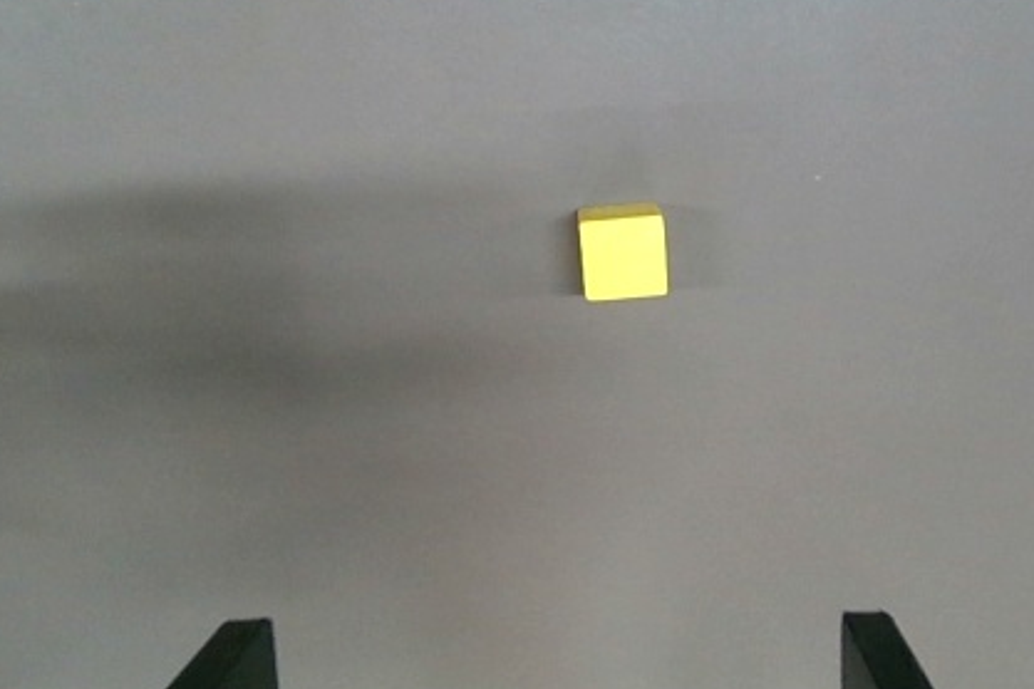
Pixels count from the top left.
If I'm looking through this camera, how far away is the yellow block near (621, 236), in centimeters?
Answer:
around 56.5 centimeters
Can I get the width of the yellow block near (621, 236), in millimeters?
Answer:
around 50 millimeters
